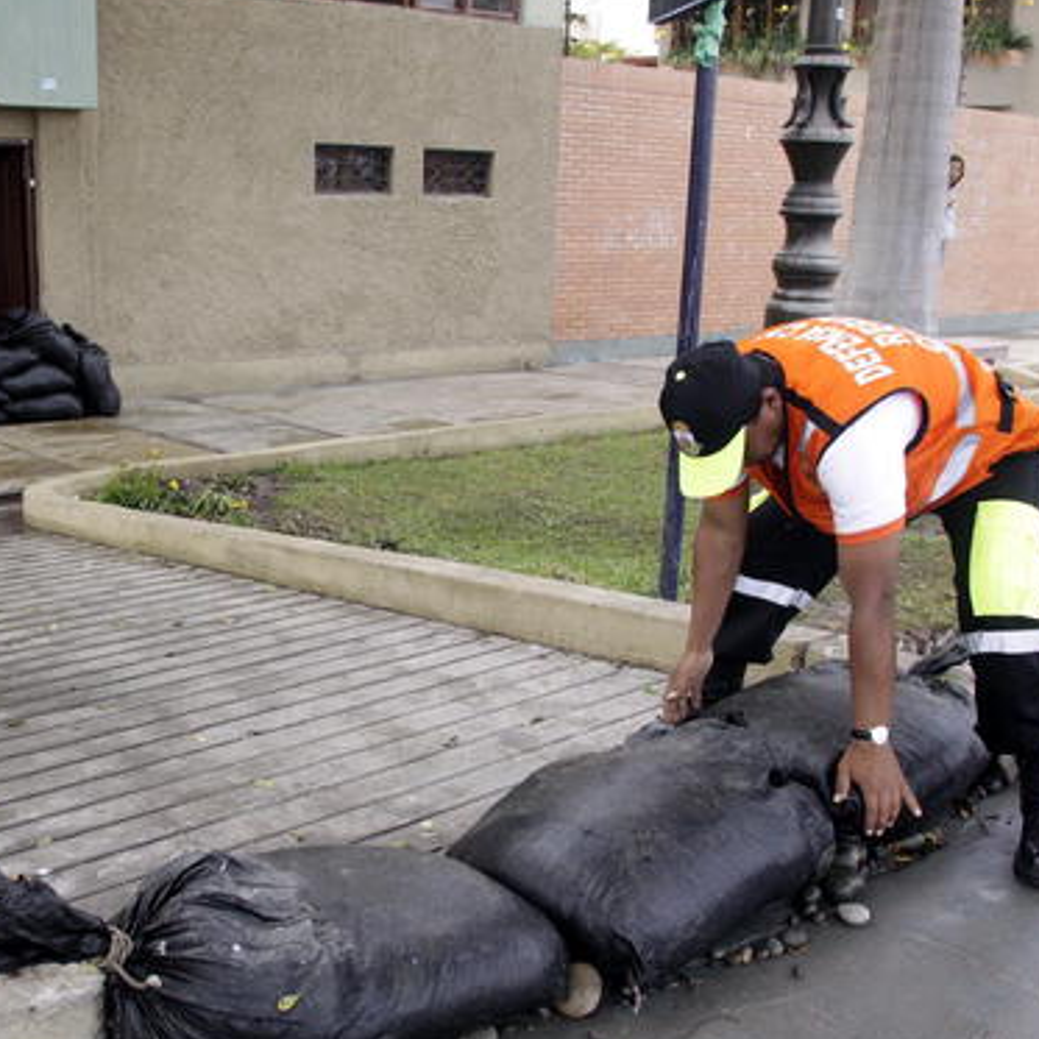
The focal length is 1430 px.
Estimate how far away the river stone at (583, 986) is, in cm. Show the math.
Endpoints: (590, 963), (572, 1020)
True span ≈ 12.0 cm
Span in the image = √((590 − 572)² + (1020 − 963)²) = 60 px
Depth = focal length × true span / span in the image = 1430 × 12.0 / 60 = 286.0 cm
